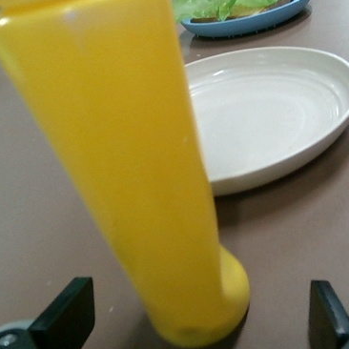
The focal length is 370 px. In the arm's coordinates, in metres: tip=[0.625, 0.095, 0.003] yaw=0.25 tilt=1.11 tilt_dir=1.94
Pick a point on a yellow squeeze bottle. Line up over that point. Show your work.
Yellow squeeze bottle: pixel (122, 142)
Spot straight below the gripper: (208, 296)
Offset right in the picture ~ 0.007 m (measured in the arm's xy plane; from this camera angle, the point appears left of the landing spot)
Offset up in the picture ~ -0.026 m (measured in the arm's xy plane; from this camera angle, the point appears above the landing spot)
Picture right, in the arm's axes = (cos(yaw), sin(yaw)) = (cos(0.25), sin(0.25)) = (0.969, 0.247)
Picture up, in the arm's axes = (-sin(yaw), cos(yaw)) = (-0.247, 0.969)
Move = offset right * picture right + offset up * picture up = 0.007 * (0.969, 0.247) + (-0.026) * (-0.247, 0.969) = (0.013, -0.023) m
New position = tip + move = (0.625, 0.095) + (0.013, -0.023) = (0.638, 0.072) m
Length of the move = sqrt(0.013**2 + (-0.023)**2) = 0.026 m
Lined up before moving (within 0.02 m)? 0.026 >= 0.02, so no
